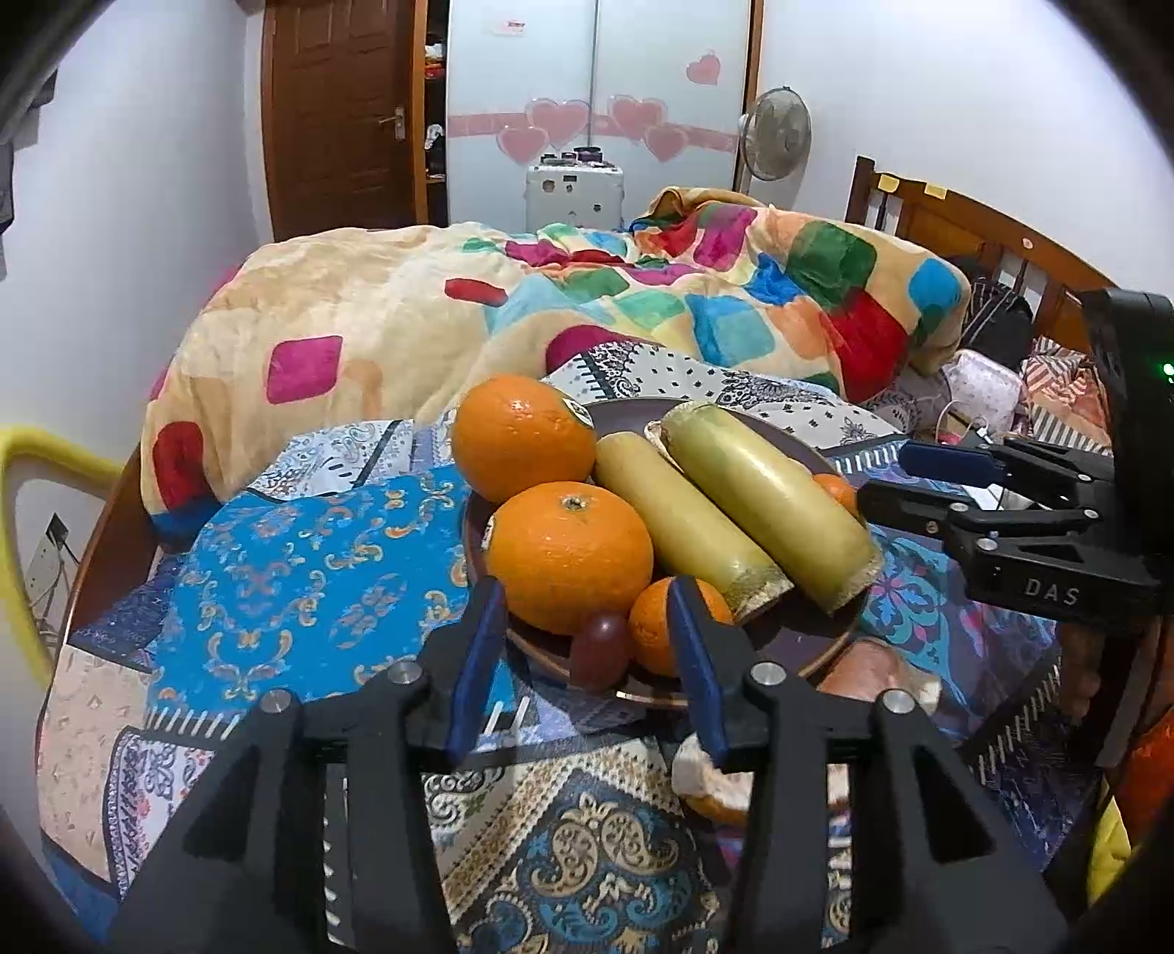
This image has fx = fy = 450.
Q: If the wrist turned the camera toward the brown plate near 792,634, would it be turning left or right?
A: right
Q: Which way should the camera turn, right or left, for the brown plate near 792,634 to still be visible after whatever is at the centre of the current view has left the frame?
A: right
